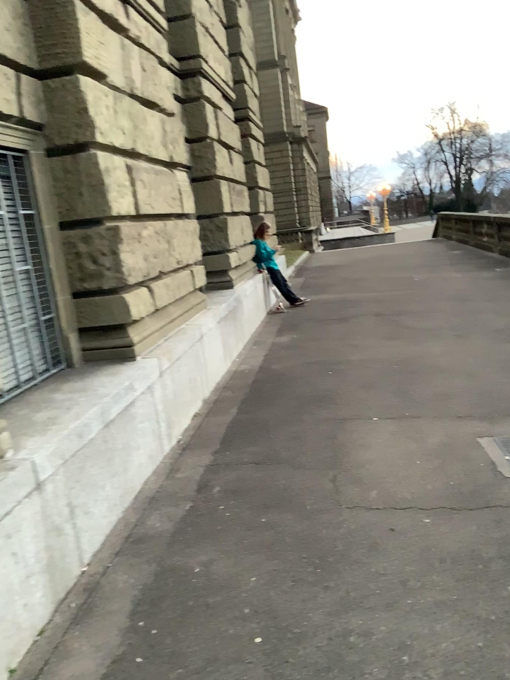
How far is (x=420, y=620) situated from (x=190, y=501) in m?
1.60

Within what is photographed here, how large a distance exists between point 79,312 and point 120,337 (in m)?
0.36

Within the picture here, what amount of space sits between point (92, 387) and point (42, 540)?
3.98 feet

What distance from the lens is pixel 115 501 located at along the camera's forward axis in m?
3.54

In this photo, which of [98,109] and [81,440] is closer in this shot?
[81,440]

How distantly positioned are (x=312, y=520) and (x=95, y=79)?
331cm

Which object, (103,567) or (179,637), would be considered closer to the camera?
(179,637)

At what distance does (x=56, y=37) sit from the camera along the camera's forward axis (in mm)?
3885

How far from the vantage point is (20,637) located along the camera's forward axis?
2.48m

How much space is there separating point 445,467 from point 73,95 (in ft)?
11.4

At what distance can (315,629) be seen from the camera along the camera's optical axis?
2452 mm

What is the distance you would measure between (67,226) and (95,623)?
2.63 m

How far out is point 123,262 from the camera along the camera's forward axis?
14.5ft

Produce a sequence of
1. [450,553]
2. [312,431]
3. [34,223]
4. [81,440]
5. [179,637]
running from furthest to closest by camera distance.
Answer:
[312,431], [34,223], [81,440], [450,553], [179,637]

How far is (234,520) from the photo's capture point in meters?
3.36

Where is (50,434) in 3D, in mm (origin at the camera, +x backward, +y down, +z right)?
(-2911, 464, -1001)

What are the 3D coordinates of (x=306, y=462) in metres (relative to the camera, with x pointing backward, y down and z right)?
(-4.02, 0.83, 0.35)

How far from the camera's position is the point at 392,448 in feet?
13.5

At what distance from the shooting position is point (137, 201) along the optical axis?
4.80m

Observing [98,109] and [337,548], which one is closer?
[337,548]

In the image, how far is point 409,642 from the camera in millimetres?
2338

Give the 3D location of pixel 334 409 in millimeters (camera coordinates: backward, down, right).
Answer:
(-4935, 579, 661)

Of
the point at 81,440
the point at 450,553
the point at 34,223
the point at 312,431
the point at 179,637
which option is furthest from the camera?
the point at 312,431
